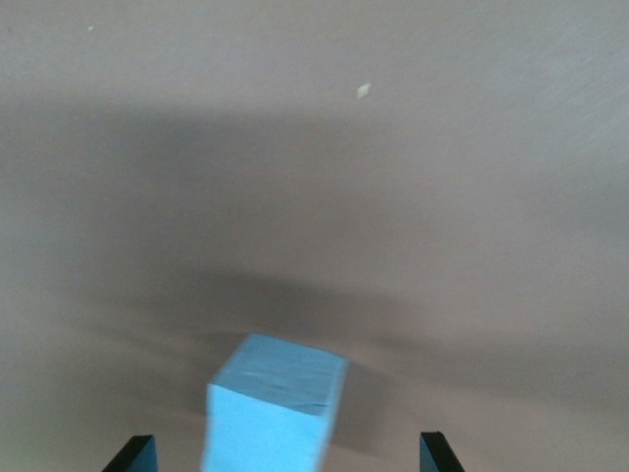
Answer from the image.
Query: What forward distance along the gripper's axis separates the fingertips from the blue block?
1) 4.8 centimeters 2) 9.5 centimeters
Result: 1
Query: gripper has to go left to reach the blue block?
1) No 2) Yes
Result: 2
